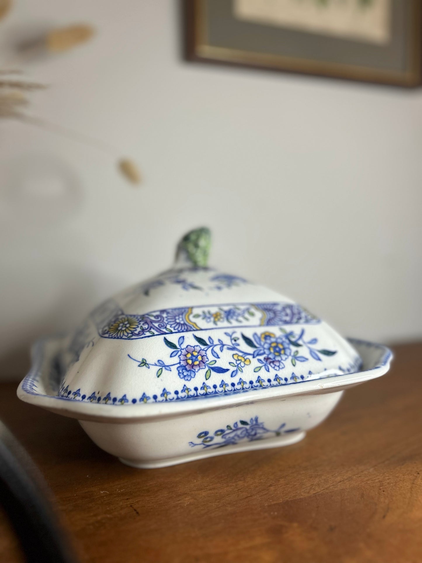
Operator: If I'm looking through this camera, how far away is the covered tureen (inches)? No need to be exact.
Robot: 16 inches.
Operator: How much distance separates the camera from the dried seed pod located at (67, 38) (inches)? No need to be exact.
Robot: 23 inches.
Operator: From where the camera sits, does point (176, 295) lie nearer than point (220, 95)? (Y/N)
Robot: Y.
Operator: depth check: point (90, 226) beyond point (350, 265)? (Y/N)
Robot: N.
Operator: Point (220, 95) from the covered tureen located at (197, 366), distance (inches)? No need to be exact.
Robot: 15 inches.
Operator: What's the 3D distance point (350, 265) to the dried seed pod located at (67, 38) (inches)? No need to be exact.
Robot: 16 inches.
